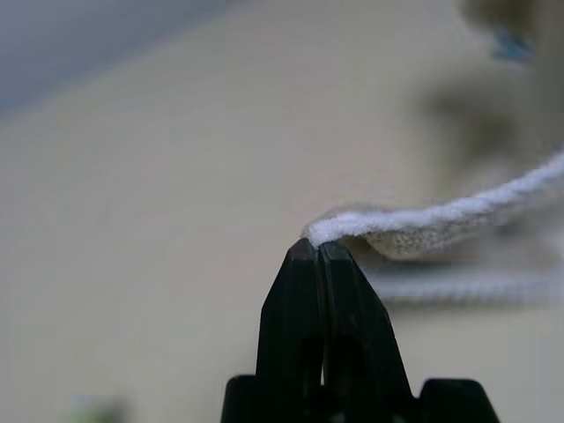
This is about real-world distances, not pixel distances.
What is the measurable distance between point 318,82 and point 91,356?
0.440 m

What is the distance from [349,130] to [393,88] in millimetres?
106

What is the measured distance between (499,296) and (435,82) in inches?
13.14

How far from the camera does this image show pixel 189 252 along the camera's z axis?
0.331 meters

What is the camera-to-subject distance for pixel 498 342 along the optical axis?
0.685 ft

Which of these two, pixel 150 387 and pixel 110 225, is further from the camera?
pixel 110 225

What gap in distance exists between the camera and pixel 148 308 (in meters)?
0.296

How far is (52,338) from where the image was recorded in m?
0.296

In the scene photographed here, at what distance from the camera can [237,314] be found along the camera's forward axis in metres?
0.273

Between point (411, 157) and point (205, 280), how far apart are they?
0.238 m

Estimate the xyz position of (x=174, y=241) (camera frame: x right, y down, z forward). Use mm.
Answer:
(-107, 26, 345)

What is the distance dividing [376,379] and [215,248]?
0.276m

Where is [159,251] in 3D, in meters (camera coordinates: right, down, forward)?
(-0.122, 0.035, 0.341)

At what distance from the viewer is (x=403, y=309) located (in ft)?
0.700

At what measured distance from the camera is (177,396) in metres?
0.238

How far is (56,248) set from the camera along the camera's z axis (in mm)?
378

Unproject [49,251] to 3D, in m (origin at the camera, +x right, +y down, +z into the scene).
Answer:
(-0.255, 0.038, 0.377)

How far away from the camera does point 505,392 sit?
7.53 inches

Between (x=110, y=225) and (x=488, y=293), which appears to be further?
(x=110, y=225)

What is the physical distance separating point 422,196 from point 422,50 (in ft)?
1.039

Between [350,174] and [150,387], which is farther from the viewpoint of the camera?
[350,174]
